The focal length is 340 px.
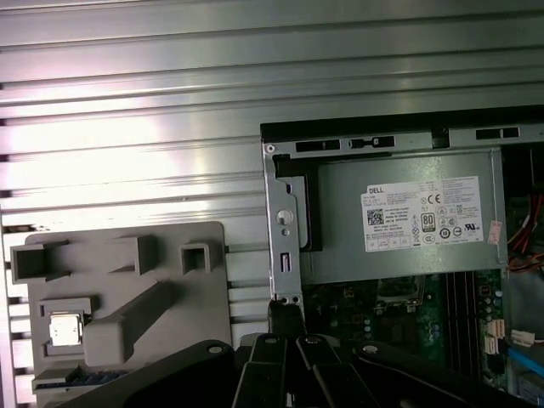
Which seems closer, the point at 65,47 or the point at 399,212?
the point at 399,212

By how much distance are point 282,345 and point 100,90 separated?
368 mm

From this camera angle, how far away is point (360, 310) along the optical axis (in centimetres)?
35.7

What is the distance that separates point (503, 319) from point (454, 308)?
0.060 m

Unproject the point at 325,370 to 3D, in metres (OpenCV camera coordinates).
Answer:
(0.015, 0.044, 0.092)

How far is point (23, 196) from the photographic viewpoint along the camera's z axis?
372mm

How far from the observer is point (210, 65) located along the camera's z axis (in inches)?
14.54

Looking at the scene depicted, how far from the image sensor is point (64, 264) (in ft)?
1.202

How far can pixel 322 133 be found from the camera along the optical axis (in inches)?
8.08

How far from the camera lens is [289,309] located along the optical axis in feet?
0.525

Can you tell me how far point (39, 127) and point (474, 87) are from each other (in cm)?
48.5

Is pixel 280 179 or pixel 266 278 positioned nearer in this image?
pixel 280 179

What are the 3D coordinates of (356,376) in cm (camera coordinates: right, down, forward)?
(2.3, 4.4, 8.9)

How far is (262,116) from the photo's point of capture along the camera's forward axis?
1.215ft

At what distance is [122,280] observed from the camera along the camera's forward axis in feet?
1.200

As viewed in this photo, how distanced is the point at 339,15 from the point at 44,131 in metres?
0.351

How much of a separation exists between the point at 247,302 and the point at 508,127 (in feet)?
0.932

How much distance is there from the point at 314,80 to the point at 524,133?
0.217 meters

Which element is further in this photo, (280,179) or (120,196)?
(120,196)

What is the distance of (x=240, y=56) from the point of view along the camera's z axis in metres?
0.369

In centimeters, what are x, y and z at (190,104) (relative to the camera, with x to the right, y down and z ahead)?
(-8.8, -11.6, 37.0)
